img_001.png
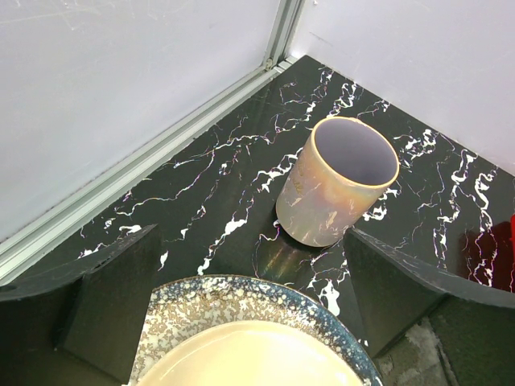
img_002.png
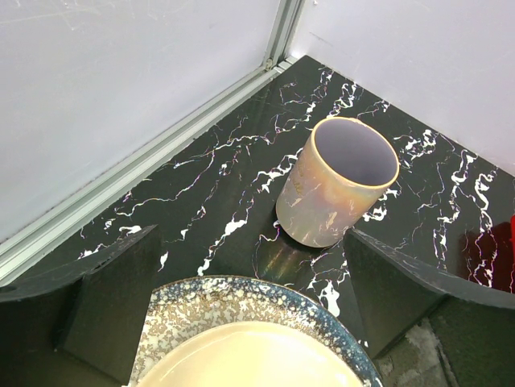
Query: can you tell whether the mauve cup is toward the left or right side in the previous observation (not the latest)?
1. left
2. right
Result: 2. right
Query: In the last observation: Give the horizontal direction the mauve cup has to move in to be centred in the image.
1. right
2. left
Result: 2. left
